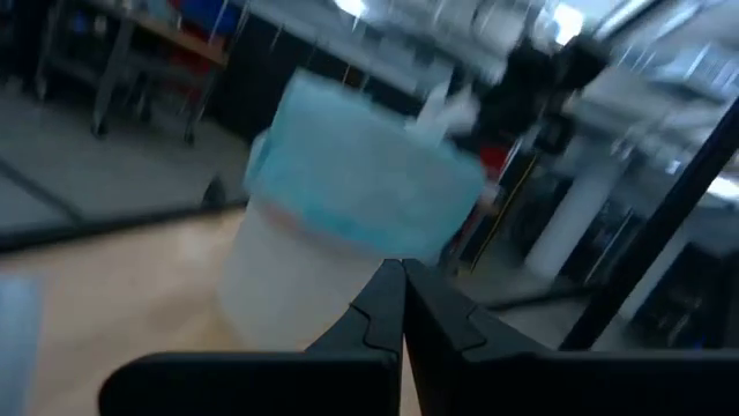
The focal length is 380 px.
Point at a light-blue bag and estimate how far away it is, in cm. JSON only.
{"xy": [378, 188], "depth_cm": 35.3}
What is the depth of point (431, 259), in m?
0.425
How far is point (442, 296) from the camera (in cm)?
8.0
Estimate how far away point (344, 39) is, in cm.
458.8
